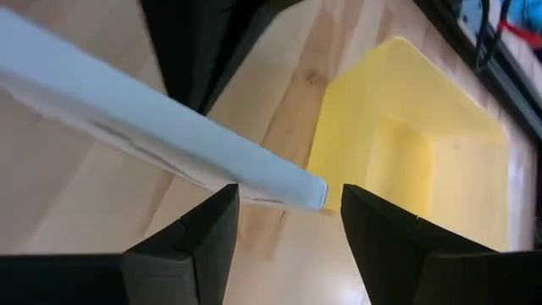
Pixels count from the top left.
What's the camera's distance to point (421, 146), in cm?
29.1

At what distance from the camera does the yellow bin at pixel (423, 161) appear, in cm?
29.1

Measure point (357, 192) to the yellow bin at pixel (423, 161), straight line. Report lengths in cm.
23.6

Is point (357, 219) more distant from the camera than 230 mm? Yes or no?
no

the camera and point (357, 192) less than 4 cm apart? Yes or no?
no

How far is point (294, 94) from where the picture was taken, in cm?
21.6

